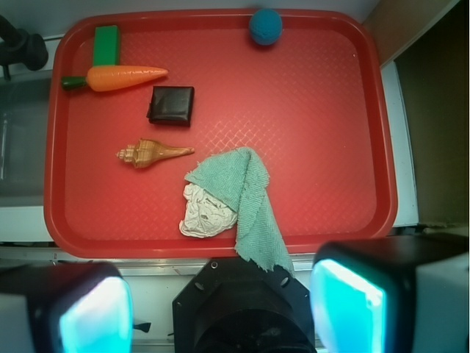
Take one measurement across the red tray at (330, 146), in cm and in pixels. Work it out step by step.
True span ~ 39.5 cm
Edges: (48, 136), (388, 130)
Span in pixels = sqrt((388 - 48)**2 + (136 - 130)**2) = 340 px
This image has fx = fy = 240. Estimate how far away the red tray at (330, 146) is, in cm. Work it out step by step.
Distance from the camera = focal length * true span / span in pixels = 240 * 39.5 / 340 = 27.9 cm
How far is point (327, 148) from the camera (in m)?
0.282
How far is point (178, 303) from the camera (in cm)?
24.7
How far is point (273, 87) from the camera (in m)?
0.286
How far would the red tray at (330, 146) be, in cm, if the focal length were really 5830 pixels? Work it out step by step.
Distance from the camera = focal length * true span / span in pixels = 5830 * 39.5 / 340 = 677.3 cm
